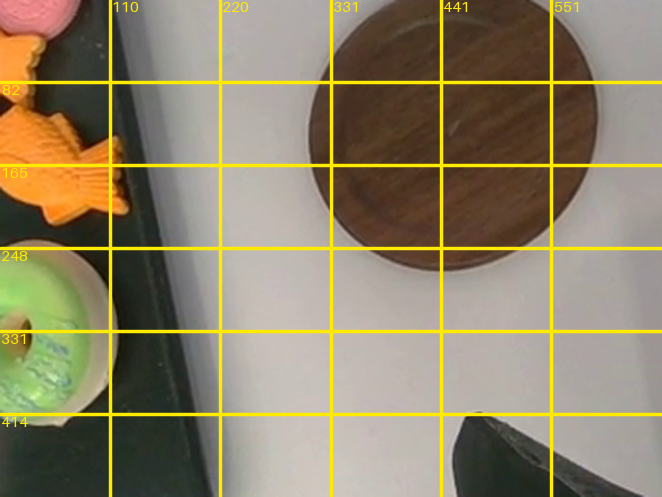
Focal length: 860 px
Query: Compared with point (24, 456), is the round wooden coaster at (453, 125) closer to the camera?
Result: Yes.
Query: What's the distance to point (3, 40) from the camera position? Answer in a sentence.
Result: Point (3, 40) sits about 32.0 cm away.
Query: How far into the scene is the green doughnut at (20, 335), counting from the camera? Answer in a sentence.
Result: Its depth is about 30.0 cm.
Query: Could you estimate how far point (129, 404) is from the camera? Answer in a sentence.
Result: The camera is 31.3 cm from point (129, 404).
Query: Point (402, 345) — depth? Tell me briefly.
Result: About 28.5 cm.
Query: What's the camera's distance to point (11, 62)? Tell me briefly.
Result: 32.0 cm, roughly.
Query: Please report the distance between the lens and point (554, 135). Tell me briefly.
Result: Around 26.9 cm.
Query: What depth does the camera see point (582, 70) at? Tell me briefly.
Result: Estimated at 26.8 cm.
